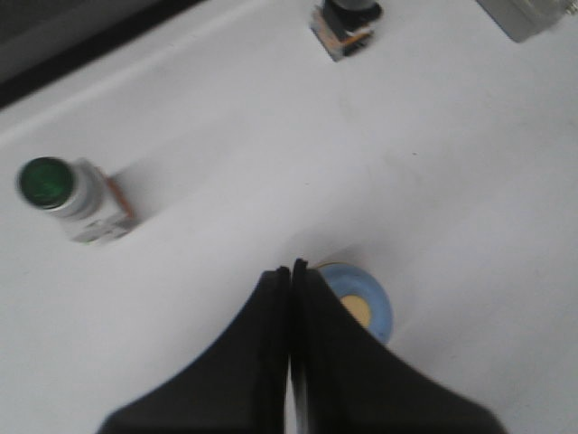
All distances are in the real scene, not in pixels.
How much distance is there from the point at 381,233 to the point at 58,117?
0.22 m

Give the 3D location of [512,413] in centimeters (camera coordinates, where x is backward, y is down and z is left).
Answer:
(-26.9, 13.0, -13.4)

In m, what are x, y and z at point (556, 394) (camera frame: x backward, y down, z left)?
(-0.273, 0.121, -0.164)

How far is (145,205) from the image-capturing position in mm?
282

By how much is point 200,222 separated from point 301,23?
0.16 meters

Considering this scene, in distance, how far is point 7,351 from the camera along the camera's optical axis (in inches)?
10.05

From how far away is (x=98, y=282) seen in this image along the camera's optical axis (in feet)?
0.88

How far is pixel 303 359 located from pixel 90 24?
10.68 inches

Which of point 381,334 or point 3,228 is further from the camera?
point 3,228

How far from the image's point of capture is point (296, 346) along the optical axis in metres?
0.10

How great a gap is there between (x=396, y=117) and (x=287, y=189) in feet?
0.31

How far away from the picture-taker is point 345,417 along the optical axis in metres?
0.06

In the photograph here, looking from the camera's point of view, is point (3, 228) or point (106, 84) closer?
point (3, 228)

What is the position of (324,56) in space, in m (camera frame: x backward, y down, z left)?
(-0.317, -0.100, -0.025)

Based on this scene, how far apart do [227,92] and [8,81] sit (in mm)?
138

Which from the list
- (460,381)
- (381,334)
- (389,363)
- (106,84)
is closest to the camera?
(389,363)

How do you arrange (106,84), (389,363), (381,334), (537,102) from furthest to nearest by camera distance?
(537,102) → (106,84) → (381,334) → (389,363)

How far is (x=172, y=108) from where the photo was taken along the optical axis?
299 millimetres

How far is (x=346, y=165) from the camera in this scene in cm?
29.9

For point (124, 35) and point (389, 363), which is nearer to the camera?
point (389, 363)

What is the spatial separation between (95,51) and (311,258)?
0.20 m

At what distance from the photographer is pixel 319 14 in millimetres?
298

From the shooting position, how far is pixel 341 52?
12.25 inches
